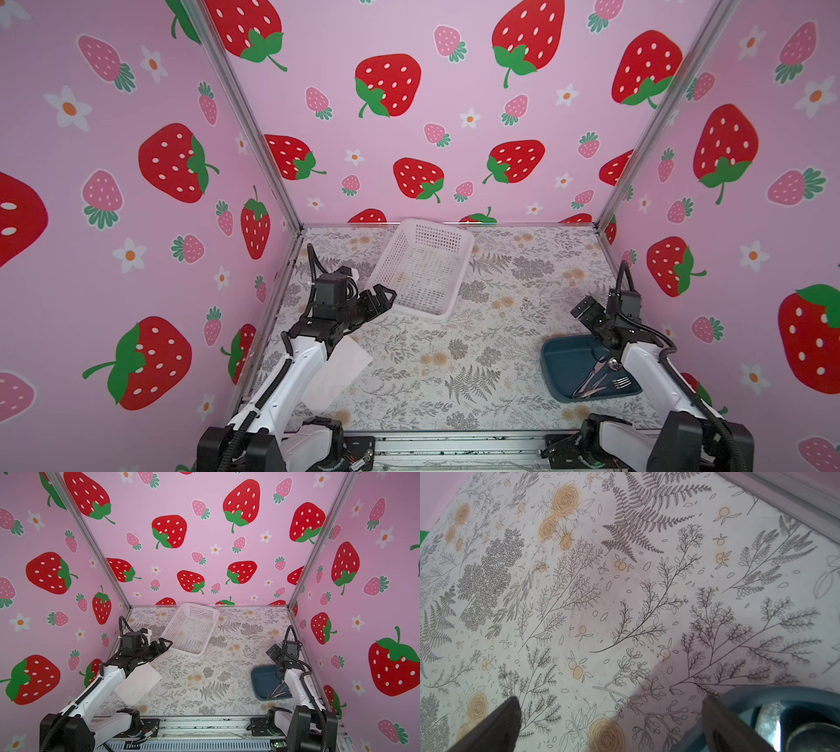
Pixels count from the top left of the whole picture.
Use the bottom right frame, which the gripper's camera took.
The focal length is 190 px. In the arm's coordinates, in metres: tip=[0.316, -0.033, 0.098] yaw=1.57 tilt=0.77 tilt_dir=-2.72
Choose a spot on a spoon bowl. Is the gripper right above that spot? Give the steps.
Spoon bowl: pixel (824, 745)
Going straight down, the gripper lands at: (644, 680)
Error right in the picture: about 0.114 m
Error up in the picture: about -0.029 m
Picture right, in the arm's axes = (cos(yaw), sin(yaw)) = (cos(1.57), sin(1.57)) = (0.001, 1.000)
Picture up, in the arm's axes = (-sin(yaw), cos(yaw)) = (-1.000, 0.001)
Move = error right * picture right + error up * picture up = 0.114 * (0.001, 1.000) + (-0.029) * (-1.000, 0.001) = (0.029, 0.114) m
New position = tip + move = (0.316, -0.033) + (0.029, 0.114) = (0.345, 0.081) m
Length of the move = sqrt(0.029^2 + 0.114^2) = 0.118 m
Lined up (within 0.02 m)? 0.118 >= 0.02, so no
